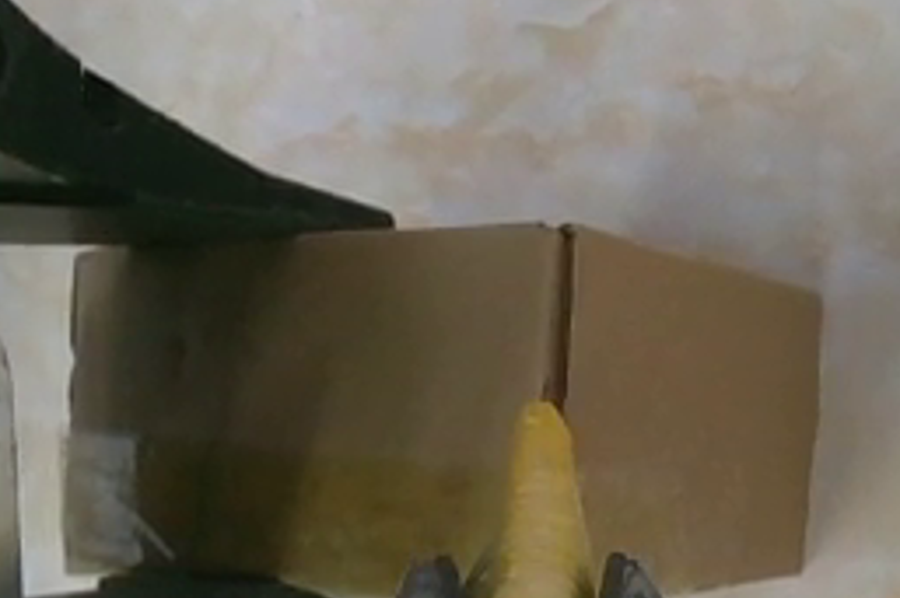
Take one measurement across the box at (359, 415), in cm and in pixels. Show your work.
True size ~ 14.8 cm
Endpoints: (71, 425), (816, 400)
Size in pixels = sqrt((816 - 71)**2 + (425 - 400)**2) = 745 px
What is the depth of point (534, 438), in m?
0.168
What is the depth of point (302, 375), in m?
0.232
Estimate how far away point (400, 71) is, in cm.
35.7
